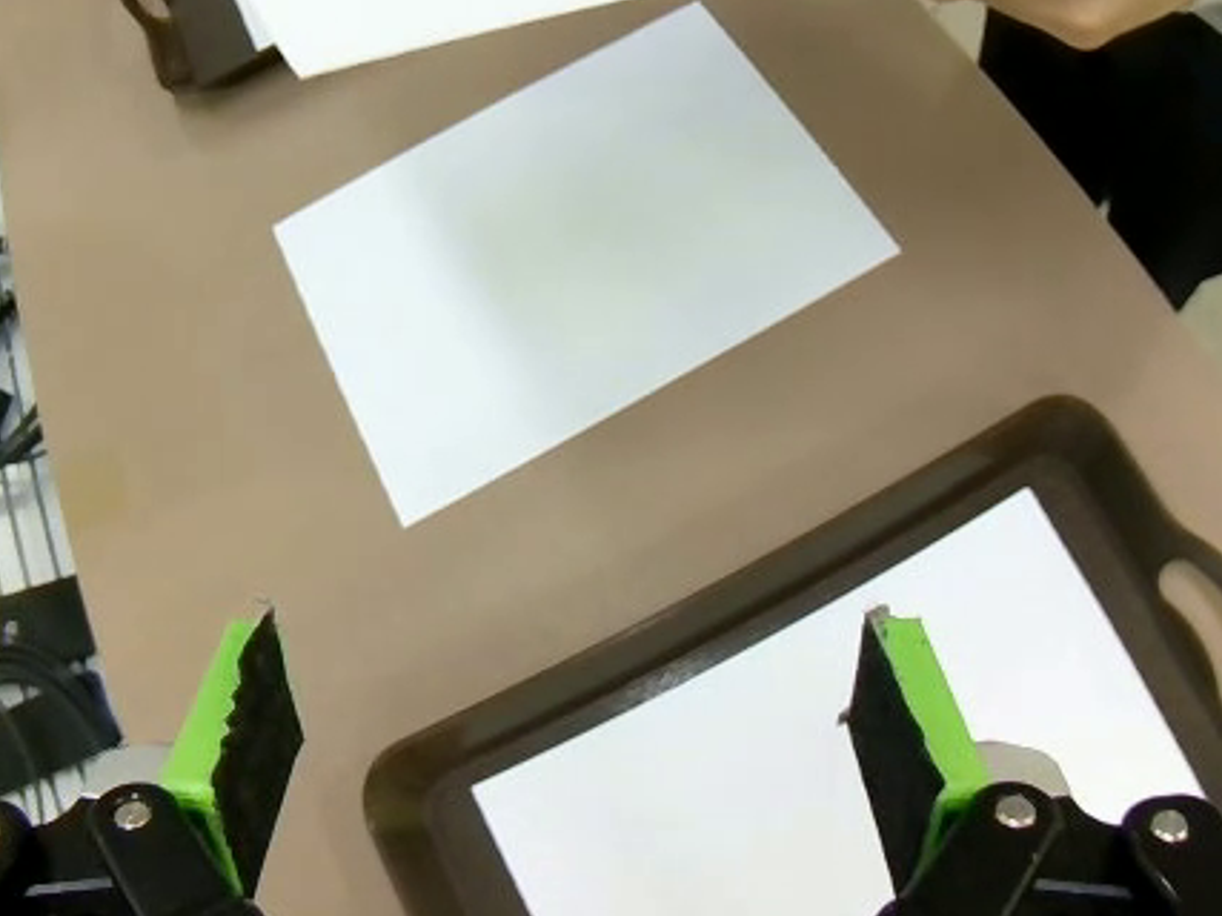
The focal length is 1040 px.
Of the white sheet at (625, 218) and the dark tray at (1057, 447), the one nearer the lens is the dark tray.
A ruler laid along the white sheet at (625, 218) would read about 25.8 centimeters.
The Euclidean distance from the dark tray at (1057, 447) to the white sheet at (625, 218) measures 22.7 centimeters.
